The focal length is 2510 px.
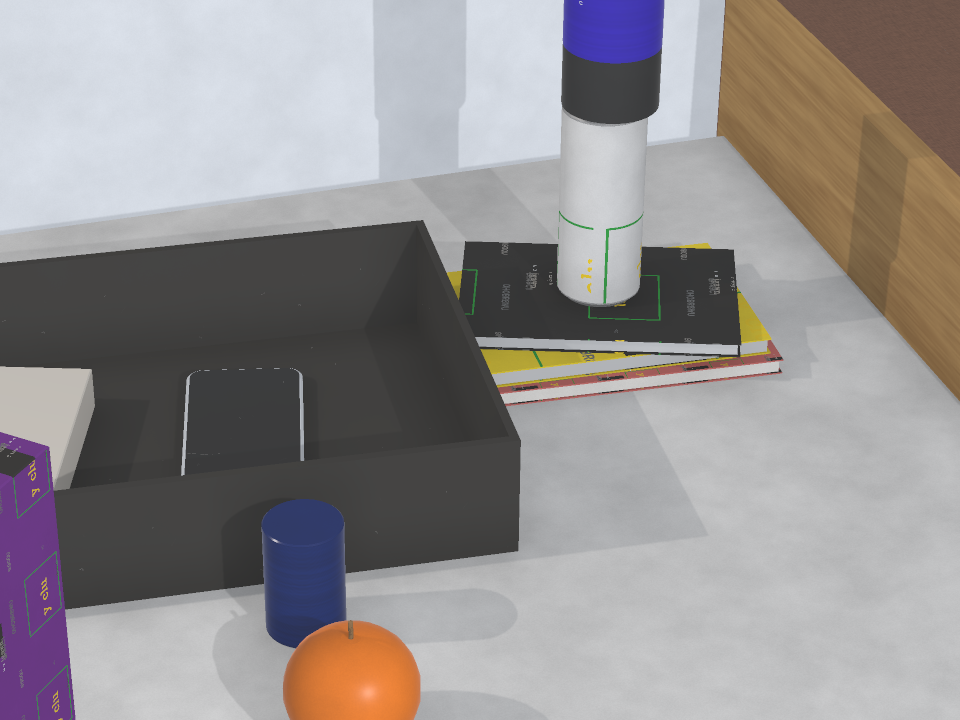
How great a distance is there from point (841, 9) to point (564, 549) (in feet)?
8.411

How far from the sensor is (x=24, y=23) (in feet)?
5.644

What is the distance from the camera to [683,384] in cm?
157.2

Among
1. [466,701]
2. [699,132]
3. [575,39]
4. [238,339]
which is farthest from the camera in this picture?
[699,132]

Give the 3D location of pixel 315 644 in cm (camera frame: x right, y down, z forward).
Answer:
(-8.2, 14.1, 124.9)

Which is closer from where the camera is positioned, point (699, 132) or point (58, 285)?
point (58, 285)

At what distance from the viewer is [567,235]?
5.158 feet

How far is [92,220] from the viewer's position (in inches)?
71.36

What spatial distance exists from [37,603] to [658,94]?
0.547m

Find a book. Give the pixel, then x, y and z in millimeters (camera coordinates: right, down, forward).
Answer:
(648, 323), at (106, -23, 1575)

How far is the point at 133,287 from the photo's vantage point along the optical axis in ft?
5.145

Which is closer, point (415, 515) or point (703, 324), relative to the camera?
point (415, 515)

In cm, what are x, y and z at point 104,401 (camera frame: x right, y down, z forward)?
(-23.1, 2.6, 154.5)

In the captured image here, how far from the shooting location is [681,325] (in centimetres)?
157.3

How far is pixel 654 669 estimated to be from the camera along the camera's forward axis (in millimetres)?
1331

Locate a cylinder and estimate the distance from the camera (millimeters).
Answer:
[303, 569], 1315 millimeters

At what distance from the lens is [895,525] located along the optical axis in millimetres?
1445

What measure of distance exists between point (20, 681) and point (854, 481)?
53.9 cm

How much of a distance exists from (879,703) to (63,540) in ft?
1.446
